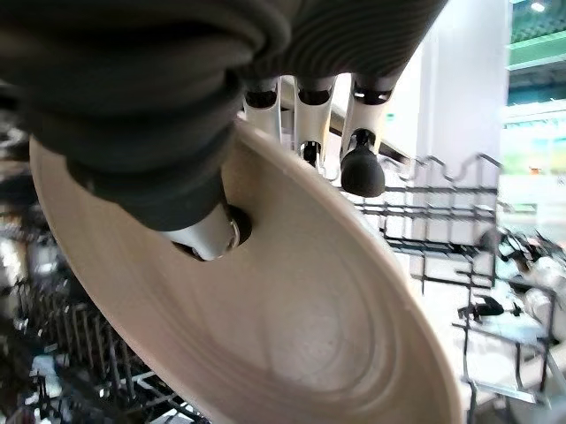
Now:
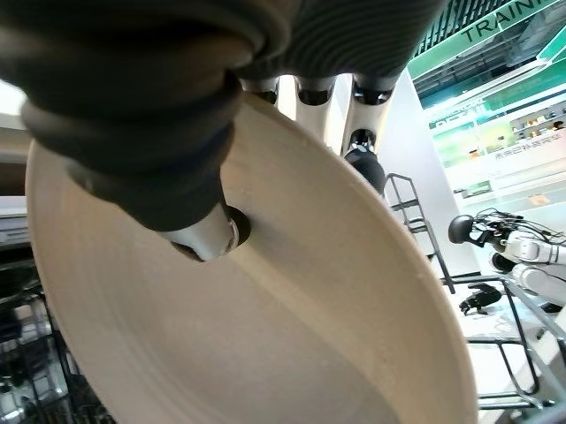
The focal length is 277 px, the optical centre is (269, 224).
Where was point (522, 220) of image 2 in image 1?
[560, 251]
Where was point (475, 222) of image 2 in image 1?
[511, 238]
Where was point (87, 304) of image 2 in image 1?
hidden
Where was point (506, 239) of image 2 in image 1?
[536, 265]
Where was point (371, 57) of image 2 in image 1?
on the gripper
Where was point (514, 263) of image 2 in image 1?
[531, 289]
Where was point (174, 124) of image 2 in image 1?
on the gripper
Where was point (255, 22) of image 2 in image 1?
on the gripper
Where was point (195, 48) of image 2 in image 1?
on the gripper
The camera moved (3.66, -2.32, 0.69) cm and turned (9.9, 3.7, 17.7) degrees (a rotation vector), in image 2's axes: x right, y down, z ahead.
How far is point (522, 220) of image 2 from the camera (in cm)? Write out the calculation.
Match in image 1: (560, 251)
Lens distortion: small
Corrected for the turn = (560, 251) rotated by (-9.9, -3.7, -17.7) degrees = (528, 213)
Shift in y = 213 - 220 = -7 px, too small to triangulate
Depth ≈ 100.8 cm
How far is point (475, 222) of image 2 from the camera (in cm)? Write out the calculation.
Match in image 1: (511, 238)
Lens distortion: small
Corrected for the turn = (511, 238) rotated by (-9.9, -3.7, -17.7) degrees = (482, 215)
Shift in x = 482 - 475 = 7 px, too small to triangulate
Depth ≈ 109.5 cm
